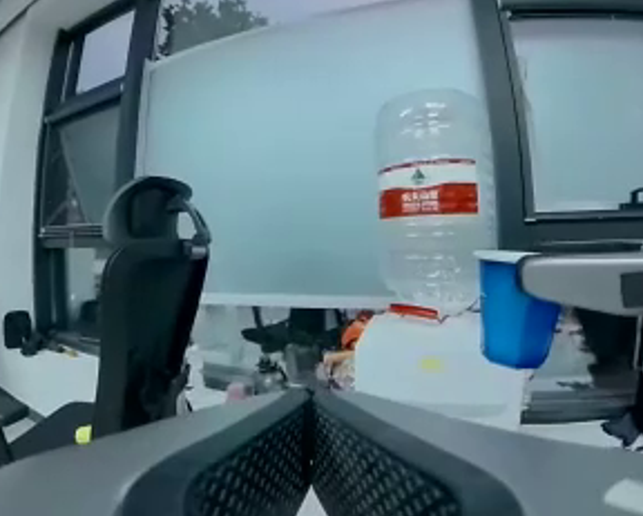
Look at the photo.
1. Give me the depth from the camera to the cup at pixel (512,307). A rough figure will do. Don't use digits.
twenty-one centimetres
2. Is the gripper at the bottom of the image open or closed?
It appears closed.
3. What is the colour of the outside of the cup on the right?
Blue.
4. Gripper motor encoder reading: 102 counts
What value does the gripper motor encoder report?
The gripper motor encoder reports 102 counts.
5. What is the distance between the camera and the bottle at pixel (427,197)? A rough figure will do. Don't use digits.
fifty-eight centimetres
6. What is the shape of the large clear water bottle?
The large water bottle is roughly cylindrical.
